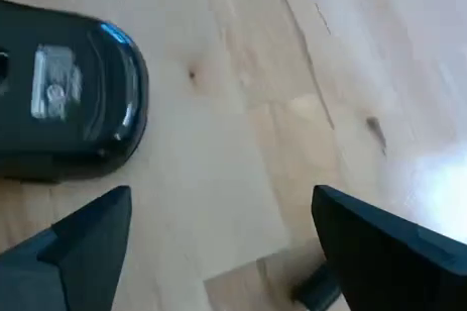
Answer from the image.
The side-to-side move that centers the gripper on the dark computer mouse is 0.07 m left.
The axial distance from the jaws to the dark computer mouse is 0.01 m.
